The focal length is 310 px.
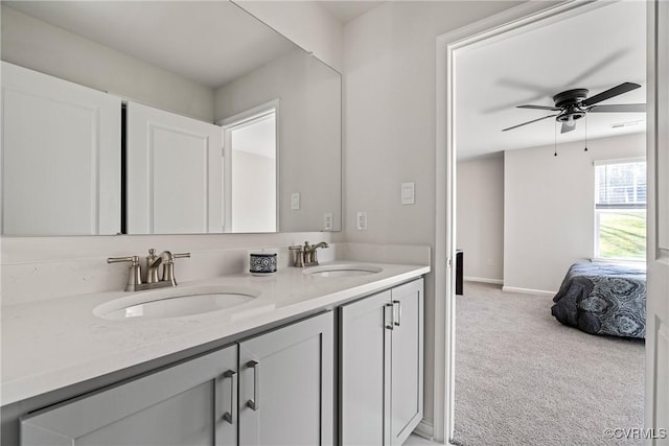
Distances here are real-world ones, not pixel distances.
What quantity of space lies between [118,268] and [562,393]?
257 cm

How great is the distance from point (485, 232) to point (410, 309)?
197 inches

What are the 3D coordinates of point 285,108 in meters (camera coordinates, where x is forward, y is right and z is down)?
(1.71, -0.27, -0.63)

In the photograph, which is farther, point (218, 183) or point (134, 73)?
point (218, 183)

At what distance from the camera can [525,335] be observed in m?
3.04

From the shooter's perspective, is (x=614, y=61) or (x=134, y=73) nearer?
(x=134, y=73)

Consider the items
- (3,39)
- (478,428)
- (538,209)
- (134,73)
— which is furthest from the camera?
(538,209)

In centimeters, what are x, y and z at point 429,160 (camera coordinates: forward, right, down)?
(163, 49, -33)

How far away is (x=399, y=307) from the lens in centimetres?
136

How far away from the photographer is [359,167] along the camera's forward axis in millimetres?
1908

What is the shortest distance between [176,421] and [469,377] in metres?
2.12

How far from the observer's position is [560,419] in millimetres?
1736

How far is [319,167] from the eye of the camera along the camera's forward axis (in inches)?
74.6

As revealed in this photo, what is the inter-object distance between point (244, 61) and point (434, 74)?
0.95m

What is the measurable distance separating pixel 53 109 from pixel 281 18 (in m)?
1.17

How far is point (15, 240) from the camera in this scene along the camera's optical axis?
2.77 feet

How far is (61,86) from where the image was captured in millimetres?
926

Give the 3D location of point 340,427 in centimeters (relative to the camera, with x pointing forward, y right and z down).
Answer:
(105, 2, 69)

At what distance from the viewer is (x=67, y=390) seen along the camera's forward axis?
0.51m

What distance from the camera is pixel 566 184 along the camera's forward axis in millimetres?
4770

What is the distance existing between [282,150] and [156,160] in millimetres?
687

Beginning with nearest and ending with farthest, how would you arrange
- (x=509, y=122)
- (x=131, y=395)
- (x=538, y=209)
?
1. (x=131, y=395)
2. (x=509, y=122)
3. (x=538, y=209)

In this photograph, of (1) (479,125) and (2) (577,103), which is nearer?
(2) (577,103)
